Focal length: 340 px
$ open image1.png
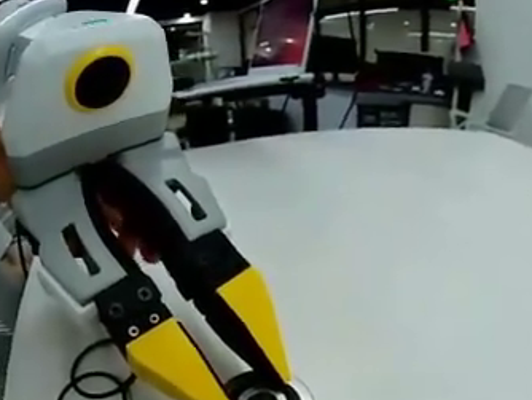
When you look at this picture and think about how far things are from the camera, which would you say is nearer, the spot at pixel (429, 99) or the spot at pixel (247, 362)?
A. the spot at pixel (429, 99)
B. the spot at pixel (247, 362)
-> B
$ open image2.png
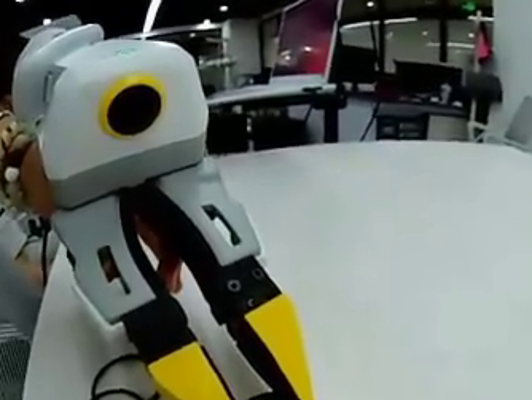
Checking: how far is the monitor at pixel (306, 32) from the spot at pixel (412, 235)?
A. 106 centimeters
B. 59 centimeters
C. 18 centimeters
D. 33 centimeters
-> B
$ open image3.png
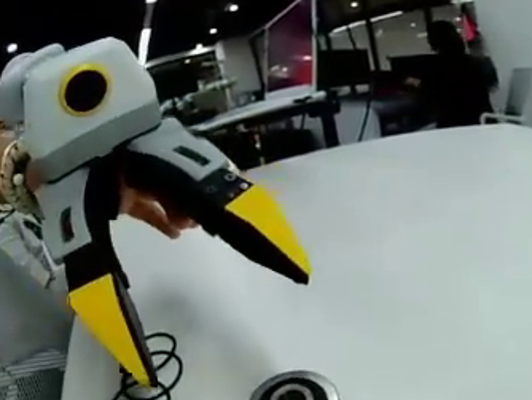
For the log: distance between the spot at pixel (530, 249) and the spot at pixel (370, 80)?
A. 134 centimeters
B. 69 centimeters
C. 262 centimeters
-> C
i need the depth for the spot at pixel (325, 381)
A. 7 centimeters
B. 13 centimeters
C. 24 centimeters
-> B
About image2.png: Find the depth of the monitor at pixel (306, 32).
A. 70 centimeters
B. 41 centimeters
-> A
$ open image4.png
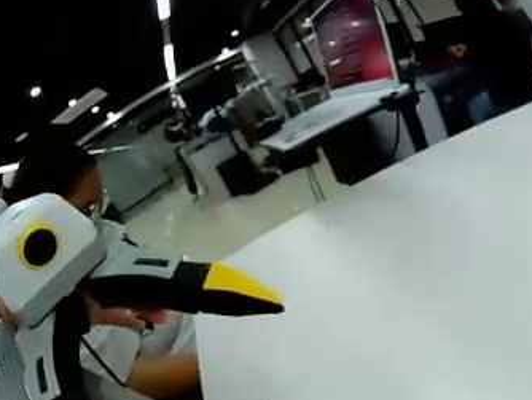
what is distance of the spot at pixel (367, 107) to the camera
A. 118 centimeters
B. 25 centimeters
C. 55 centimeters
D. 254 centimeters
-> C
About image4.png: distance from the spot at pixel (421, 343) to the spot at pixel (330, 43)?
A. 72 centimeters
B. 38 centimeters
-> A
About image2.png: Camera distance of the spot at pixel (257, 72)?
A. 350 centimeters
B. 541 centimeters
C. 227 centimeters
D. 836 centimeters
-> B
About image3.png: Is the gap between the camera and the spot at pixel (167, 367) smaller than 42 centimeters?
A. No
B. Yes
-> B
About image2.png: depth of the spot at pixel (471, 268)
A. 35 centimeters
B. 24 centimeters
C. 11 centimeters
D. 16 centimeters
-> B
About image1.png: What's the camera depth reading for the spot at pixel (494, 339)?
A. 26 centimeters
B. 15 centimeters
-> B
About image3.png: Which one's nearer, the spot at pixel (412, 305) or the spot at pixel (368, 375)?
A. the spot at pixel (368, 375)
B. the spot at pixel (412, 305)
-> A
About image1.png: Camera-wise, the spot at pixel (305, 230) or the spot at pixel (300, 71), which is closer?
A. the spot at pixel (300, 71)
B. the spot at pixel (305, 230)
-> B
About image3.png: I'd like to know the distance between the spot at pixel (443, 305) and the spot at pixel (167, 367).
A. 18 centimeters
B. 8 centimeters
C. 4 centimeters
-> A
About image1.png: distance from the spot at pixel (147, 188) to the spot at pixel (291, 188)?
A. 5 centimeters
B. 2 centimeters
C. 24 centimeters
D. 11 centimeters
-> C
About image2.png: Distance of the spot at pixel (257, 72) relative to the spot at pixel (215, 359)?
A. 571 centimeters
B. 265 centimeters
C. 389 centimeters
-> A
